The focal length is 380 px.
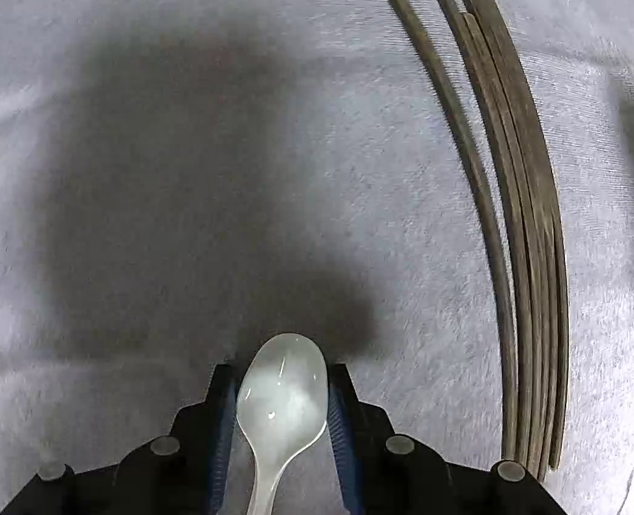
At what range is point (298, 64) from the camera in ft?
0.332

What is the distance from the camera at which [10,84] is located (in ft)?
0.277

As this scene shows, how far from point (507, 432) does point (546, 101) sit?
0.410 feet

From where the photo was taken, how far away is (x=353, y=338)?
104 millimetres

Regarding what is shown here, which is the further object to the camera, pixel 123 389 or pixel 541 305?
pixel 541 305

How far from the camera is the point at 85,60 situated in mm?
90

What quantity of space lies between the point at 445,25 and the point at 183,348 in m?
0.137

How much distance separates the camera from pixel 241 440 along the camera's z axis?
106 millimetres

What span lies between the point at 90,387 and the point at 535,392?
0.495 feet

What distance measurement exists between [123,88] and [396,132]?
82 millimetres

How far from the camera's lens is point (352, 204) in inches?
4.08

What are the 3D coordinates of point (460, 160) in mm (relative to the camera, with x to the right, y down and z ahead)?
(46, -31, 110)

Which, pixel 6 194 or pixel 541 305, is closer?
pixel 6 194

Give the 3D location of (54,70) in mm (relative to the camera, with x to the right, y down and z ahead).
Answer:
(-82, -63, 88)

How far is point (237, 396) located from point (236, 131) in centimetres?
7.5

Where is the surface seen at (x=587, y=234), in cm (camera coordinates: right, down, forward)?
(10.7, -1.0, 12.0)

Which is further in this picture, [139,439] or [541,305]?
[541,305]

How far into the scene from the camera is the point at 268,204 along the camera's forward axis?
0.100m

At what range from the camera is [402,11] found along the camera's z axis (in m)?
0.108

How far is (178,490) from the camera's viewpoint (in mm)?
62

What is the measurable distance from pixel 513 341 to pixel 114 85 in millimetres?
152
